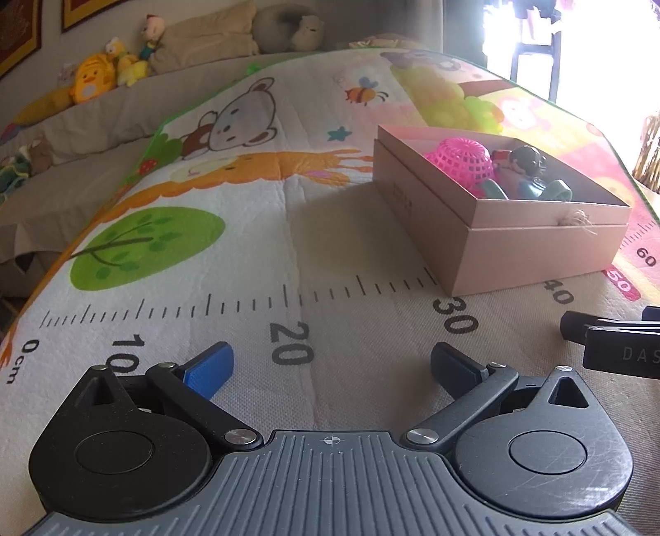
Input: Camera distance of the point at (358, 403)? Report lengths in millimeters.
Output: 134 millimetres
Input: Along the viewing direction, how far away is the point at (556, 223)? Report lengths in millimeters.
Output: 164 millimetres
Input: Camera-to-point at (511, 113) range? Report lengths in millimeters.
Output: 439 millimetres
